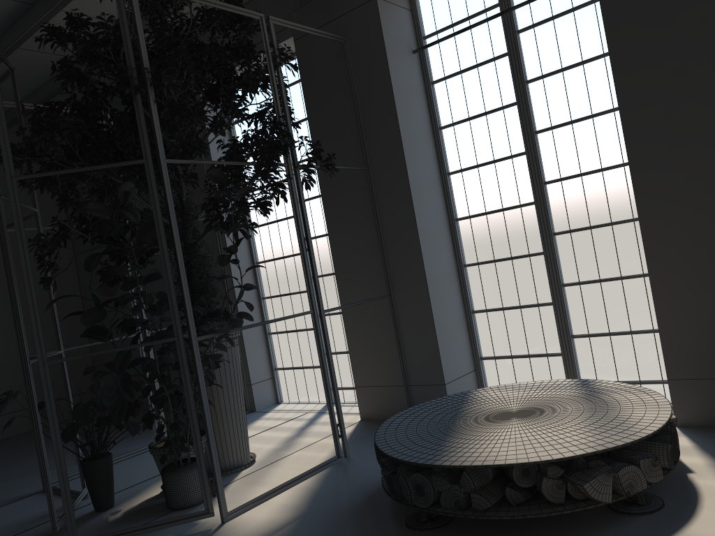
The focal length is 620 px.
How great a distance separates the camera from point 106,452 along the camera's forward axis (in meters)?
4.54

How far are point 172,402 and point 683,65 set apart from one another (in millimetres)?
4097

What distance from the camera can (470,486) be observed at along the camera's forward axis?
2976mm

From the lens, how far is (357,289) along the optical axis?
18.5 ft

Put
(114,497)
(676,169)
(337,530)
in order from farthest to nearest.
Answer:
(114,497), (676,169), (337,530)

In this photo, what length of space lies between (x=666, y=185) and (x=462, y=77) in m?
2.12

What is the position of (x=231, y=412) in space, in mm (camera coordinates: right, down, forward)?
(-987, 1130, 4851)

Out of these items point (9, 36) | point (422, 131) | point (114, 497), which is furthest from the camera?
point (9, 36)

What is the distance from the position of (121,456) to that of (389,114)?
4026 mm

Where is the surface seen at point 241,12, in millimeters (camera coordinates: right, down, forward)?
(-841, -1857, 4505)

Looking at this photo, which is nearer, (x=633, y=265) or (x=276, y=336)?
(x=633, y=265)

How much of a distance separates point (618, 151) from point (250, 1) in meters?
4.00

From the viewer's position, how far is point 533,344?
5.25m

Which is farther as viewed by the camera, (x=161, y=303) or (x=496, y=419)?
(x=161, y=303)

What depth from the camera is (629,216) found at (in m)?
4.66

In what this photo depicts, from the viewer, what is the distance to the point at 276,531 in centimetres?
351

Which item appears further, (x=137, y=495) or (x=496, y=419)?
(x=137, y=495)

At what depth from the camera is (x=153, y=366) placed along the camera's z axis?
14.5 ft

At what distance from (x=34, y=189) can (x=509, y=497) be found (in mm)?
3751

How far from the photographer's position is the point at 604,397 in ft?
12.1

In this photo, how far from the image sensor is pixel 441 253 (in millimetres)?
5418

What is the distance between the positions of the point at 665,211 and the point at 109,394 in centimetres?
366

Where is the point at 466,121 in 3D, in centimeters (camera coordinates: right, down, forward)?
(95, -128, 542)
